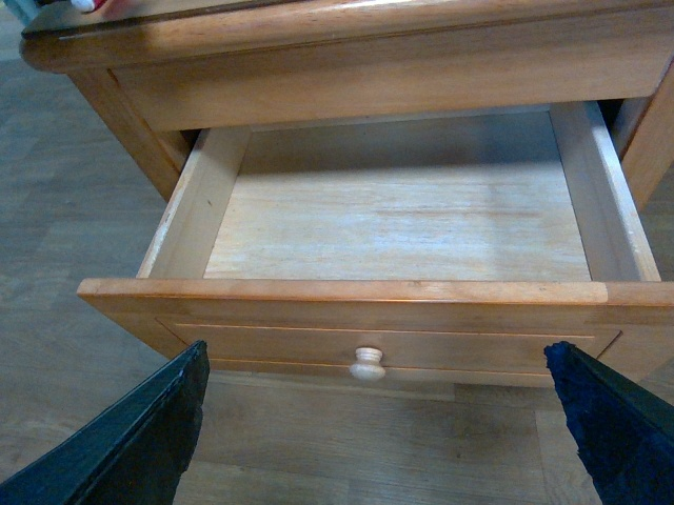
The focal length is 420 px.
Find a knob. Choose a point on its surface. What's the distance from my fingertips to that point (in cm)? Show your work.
Where the fingertips would meet: pixel (370, 351), depth ≈ 10.0 cm
Knob: pixel (368, 363), depth ≈ 28.3 cm
Ahead = object depth − fingertip depth = 28.3 − 10.0 = 18.3 cm
Right of the fingertips ≈ 1.3 cm
Down from the fingertips ≈ 4.9 cm
Distance = √(ahead² + right² + down²) = √(18.3² + 1.3² + 4.9²) = 19.0 cm
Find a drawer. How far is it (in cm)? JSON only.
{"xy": [400, 300], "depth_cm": 23.0}
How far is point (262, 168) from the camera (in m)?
0.463
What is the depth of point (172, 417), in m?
0.080
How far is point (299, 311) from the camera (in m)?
0.255
